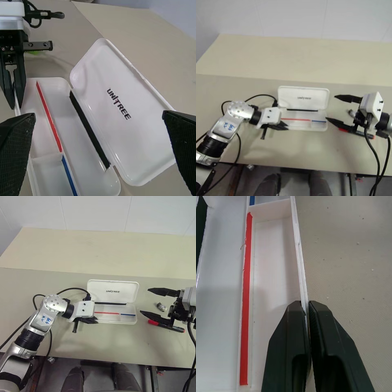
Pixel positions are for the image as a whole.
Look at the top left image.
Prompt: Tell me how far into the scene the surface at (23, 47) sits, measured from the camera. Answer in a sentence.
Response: It's roughly 9.7 in from the lens.

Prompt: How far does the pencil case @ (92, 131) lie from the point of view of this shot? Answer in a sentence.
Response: It's roughly 10.0 in from the lens.

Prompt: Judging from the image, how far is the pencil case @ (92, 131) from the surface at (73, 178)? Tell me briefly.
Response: 2.7 in or so.

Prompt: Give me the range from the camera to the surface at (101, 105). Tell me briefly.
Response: Depth: 10.2 in.

